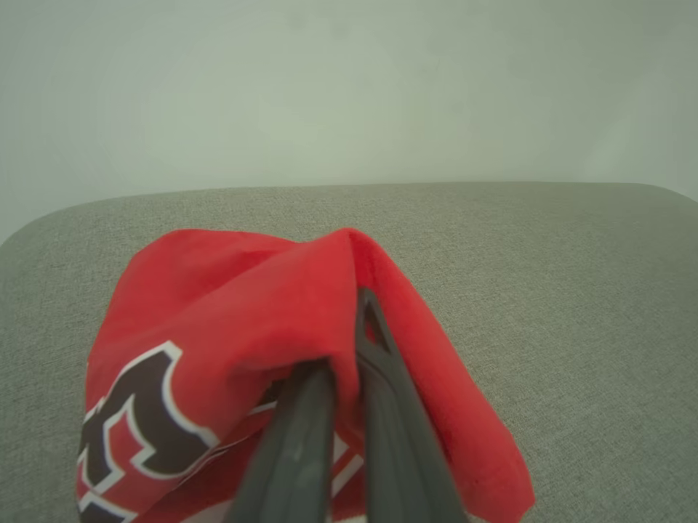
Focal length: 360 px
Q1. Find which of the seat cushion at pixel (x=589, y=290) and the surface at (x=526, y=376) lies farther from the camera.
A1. seat cushion at pixel (x=589, y=290)

